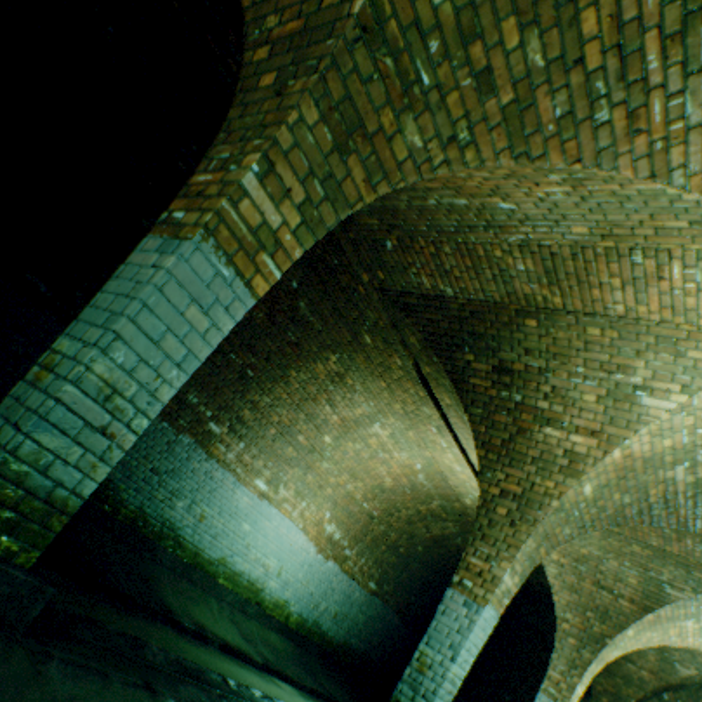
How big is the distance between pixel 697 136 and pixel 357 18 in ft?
6.97

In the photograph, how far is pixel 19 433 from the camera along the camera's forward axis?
2.18 metres

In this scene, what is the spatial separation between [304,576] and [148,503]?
171 inches

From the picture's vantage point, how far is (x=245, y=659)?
8.20 metres

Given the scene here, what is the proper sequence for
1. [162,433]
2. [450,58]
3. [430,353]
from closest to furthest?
[450,58]
[430,353]
[162,433]

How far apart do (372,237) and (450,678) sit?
4.79 metres

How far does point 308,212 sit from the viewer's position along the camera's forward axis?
3012mm

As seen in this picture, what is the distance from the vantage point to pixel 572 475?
19.4ft

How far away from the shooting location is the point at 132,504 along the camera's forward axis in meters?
8.00

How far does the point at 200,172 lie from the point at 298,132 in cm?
57

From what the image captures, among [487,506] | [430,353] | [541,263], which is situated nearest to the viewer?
[541,263]

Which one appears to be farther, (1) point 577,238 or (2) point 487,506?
(2) point 487,506

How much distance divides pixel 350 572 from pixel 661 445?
833cm

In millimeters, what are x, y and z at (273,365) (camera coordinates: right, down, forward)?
(-1275, 281, 8974)

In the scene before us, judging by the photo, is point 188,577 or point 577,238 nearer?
point 577,238

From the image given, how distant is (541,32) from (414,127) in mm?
766

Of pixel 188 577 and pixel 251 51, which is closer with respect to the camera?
pixel 251 51

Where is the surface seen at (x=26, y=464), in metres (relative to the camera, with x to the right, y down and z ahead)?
(-1.34, 0.48, 2.19)

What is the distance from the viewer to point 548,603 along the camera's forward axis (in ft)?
46.8

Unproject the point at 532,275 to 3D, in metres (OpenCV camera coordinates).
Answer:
(1.68, -0.67, 5.43)

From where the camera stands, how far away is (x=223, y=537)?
9.37m

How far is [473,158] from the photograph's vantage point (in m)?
3.45

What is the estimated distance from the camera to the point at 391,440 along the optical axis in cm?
1050
